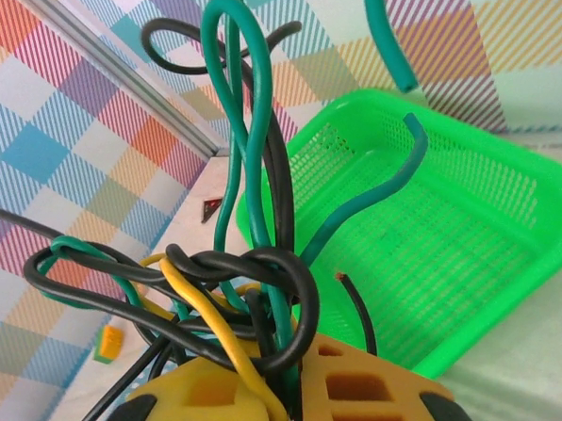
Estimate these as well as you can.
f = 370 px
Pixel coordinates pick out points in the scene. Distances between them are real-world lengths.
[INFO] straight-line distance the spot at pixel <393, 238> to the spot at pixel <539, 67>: 24.2 cm
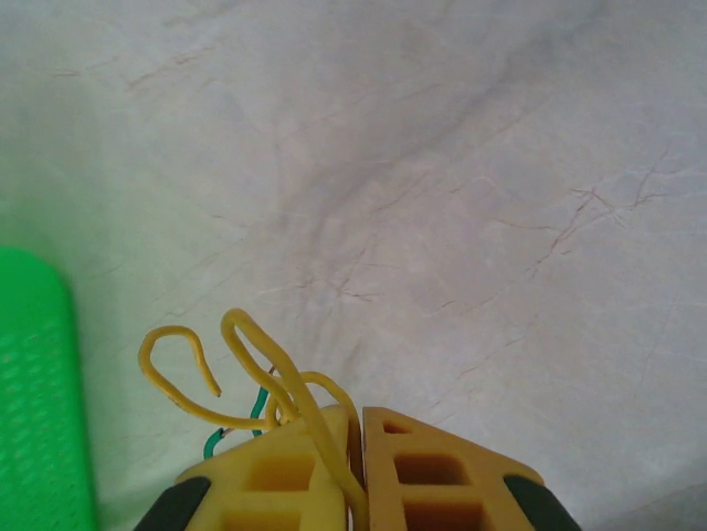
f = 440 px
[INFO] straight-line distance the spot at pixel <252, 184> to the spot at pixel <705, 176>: 16.1 cm
